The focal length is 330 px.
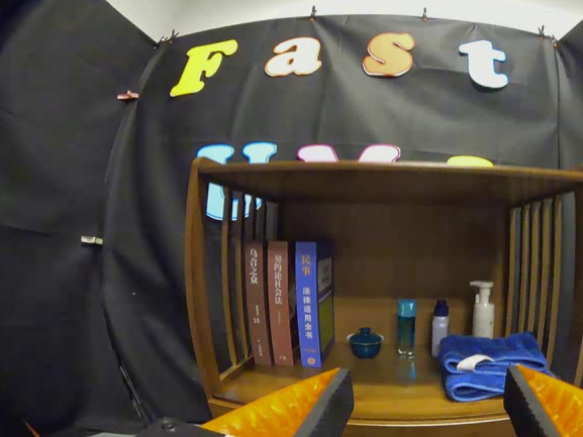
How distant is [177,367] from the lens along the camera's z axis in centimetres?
126.3

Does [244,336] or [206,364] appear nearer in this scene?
[206,364]

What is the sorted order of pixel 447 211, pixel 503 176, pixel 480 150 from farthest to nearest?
pixel 480 150, pixel 447 211, pixel 503 176

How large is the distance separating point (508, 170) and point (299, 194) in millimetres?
393

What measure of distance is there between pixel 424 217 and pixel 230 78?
1.042 meters

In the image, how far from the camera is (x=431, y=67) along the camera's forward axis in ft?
3.310

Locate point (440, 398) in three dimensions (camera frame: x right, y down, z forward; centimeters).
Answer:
(19.4, 31.3, 39.1)

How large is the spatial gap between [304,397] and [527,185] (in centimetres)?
42.1

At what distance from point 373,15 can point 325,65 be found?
0.376 m

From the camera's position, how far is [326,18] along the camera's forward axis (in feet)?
3.917

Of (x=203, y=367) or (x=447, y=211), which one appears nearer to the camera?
(x=203, y=367)

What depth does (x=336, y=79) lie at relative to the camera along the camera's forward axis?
1100 millimetres

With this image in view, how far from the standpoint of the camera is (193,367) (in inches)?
49.47

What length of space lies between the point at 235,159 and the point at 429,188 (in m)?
0.831

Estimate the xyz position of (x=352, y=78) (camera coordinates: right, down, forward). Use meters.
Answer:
(0.171, -0.576, 1.086)

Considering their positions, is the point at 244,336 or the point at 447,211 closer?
the point at 244,336

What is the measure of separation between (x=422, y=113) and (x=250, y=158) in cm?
60.8

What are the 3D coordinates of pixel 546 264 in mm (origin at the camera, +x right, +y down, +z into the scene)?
(407, 88, 416)

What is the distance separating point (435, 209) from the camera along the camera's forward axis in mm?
675

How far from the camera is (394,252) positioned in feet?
2.283

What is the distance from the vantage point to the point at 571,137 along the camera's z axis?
800mm

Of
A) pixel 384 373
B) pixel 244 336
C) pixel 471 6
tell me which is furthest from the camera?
pixel 471 6

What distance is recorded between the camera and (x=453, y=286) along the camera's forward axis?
25.49 inches
